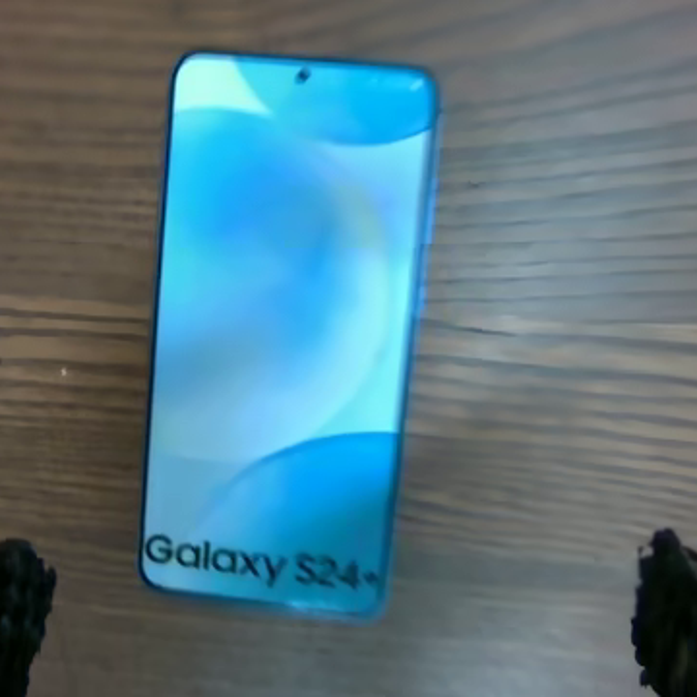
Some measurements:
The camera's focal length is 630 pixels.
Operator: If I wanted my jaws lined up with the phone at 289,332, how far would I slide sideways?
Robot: 1.6 cm to the left.
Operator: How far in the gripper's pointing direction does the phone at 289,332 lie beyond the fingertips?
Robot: 9.2 cm.
